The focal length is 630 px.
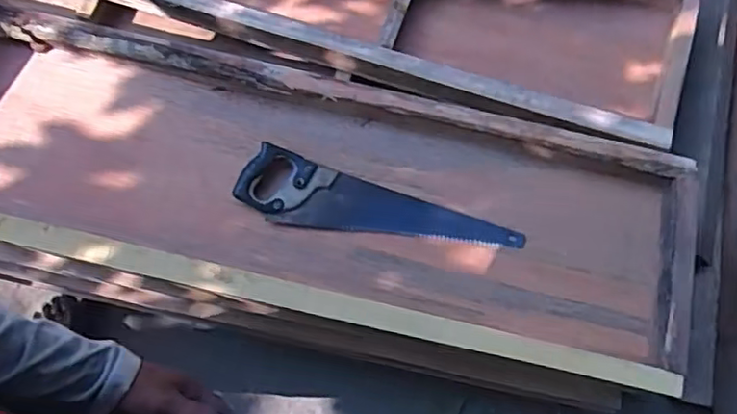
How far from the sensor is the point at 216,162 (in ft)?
3.611

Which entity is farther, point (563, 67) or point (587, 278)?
point (563, 67)

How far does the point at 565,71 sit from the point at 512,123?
365mm

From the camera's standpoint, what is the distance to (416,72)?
1293mm

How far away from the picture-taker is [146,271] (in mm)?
1015

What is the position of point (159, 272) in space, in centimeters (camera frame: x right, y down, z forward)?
(-33.8, 10.7, 101.8)

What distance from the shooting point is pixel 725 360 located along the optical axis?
4.165 ft

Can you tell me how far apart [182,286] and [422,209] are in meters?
0.425

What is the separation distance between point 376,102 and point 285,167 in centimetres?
19.4

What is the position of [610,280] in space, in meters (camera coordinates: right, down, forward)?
(0.418, 0.127, 1.087)

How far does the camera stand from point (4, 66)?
1127 mm

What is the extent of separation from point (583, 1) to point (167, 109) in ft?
3.003

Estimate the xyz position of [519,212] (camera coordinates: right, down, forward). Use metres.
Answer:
(0.262, 0.009, 1.097)

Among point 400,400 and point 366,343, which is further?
point 400,400

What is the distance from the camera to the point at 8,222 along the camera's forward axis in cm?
102.6

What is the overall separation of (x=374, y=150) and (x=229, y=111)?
0.272m

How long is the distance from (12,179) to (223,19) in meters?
0.516

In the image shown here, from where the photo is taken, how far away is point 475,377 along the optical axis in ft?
3.735

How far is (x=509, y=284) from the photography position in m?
1.076

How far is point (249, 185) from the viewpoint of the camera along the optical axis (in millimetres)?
1070

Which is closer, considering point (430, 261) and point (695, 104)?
point (430, 261)
